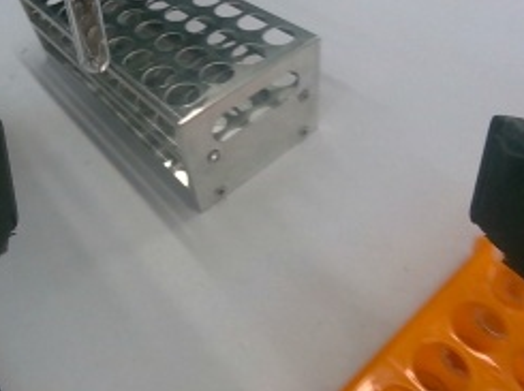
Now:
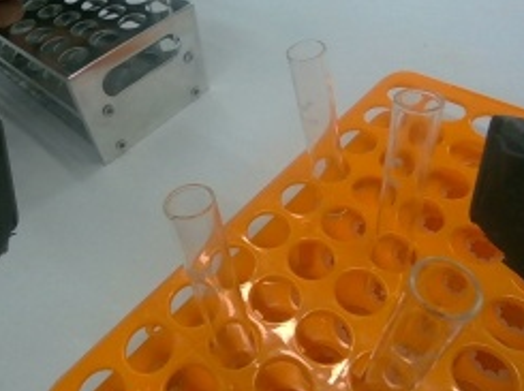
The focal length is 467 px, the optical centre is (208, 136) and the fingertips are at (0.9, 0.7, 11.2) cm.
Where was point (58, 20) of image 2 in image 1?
[160, 42]
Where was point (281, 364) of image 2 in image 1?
out of view
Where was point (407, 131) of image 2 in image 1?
out of view
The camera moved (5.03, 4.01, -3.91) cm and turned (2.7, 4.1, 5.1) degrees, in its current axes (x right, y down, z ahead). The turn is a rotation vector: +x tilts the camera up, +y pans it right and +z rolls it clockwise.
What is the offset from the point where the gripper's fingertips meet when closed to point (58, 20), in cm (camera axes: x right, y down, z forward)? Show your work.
Same point in image 1: (160, 42)
Lens distortion: small
With the camera's turn undone = (160, 42) rotated by (-2.7, -4.1, -5.1) degrees = (119, 70)
Disparity in x = 119 - 58 = 61 px
Pixels from centre = 119 - 208 = -89 px
Depth = (focal length * move right - pixels from centre * move ahead) / disparity = (467 * 5.03 - (-89) * (-3.91)) / 61 = (2349.01 - 347.99) / 61 = 2001.02 / 61 = 32.8 cm
Right of the camera = (x - centre x) * depth / focal length = (58 - 208) * 32.8 / 467 = -10.5 cm
Down from the camera = (y - centre y) * depth / focal length = (20 - 136) * 32.8 / 467 = -8.1 cm
From the fingertips = (right, down, depth) - fingertips = (-10.5, -8.1, 32.8) - (0.9, 0.7, 11.2) = (-11.4, -8.8, 21.6) cm
Is that point where the fingertips would close? no
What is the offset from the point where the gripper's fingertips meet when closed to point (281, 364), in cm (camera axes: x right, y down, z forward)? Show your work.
Same point in image 1: out of view, so can't triangulate
Depth by eye ~ 16.1 cm
Right of the camera = (x - centre x) * depth / focal length = (281 - 208) * 16.1 / 467 = 2.5 cm
Down from the camera = (y - centre y) * depth / focal length = (364 - 136) * 16.1 / 467 = 7.9 cm
From the fingertips = (right, down, depth) - fingertips = (2.5, 7.9, 16.1) - (0.9, 0.7, 11.2) = (1.6, 7.2, 4.9) cm
Is that point where the fingertips would close? no
